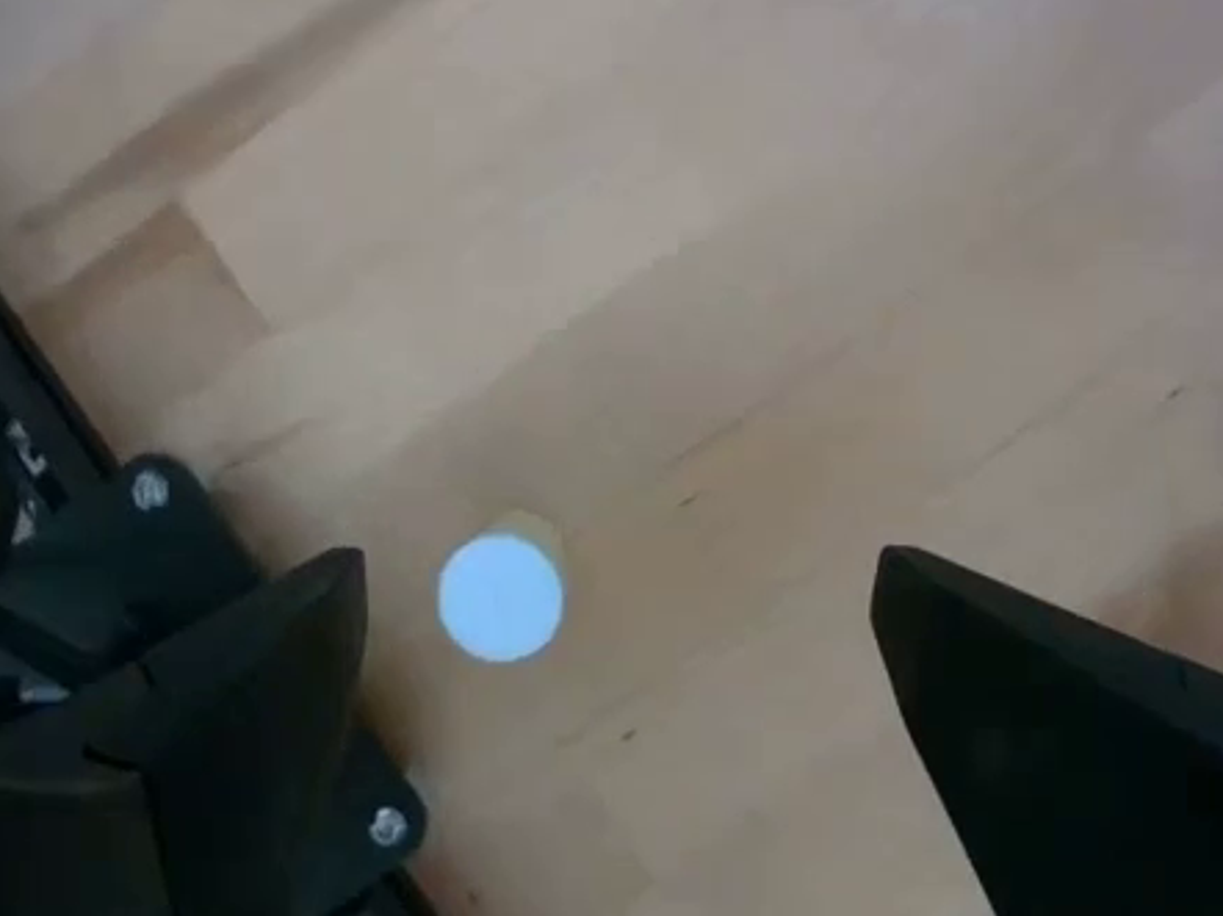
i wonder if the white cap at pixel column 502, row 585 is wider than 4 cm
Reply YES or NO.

NO

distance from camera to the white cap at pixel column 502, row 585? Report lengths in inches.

About 7.4 in

